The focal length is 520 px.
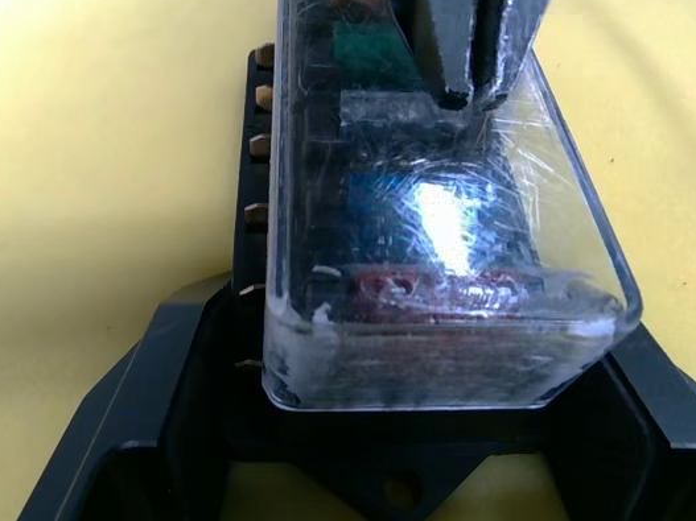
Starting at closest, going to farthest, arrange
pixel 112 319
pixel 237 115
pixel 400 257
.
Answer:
1. pixel 400 257
2. pixel 112 319
3. pixel 237 115

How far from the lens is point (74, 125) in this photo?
0.12 m

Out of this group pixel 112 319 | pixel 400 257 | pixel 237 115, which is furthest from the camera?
pixel 237 115

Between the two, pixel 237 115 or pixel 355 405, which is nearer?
pixel 355 405

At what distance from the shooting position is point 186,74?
0.13 meters

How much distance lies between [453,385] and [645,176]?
0.08 m

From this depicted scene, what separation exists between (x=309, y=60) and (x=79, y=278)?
0.06 metres

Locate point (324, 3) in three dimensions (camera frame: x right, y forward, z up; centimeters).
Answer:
(-0.4, 8.2, 4.2)

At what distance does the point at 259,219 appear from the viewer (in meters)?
0.08

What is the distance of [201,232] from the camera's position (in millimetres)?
99

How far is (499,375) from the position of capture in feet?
0.21

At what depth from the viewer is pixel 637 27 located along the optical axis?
148 millimetres

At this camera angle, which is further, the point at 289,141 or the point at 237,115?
the point at 237,115

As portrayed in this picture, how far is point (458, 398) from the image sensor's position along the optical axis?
67 millimetres

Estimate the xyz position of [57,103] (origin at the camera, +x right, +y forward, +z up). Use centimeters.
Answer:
(-6.9, 12.0, 3.8)

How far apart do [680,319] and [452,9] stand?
7.2cm

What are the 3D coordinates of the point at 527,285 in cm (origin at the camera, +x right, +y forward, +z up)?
(2.0, 5.8, -0.3)

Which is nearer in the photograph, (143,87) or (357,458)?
(357,458)

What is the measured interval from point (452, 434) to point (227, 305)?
3.6cm

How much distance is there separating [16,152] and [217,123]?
0.04 meters

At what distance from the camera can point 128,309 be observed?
3.56 inches

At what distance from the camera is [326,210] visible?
0.06m

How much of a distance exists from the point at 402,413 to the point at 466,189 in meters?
0.03
